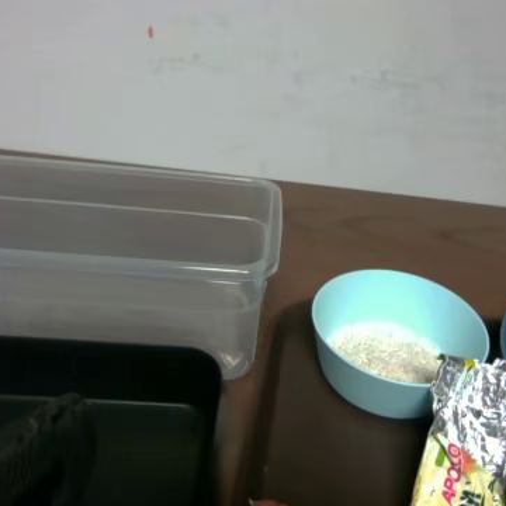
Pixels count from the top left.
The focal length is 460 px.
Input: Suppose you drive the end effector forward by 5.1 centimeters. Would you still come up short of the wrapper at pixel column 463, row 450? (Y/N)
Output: Y.
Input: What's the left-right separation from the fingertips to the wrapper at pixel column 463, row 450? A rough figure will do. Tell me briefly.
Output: About 8 centimeters to the right, I think.
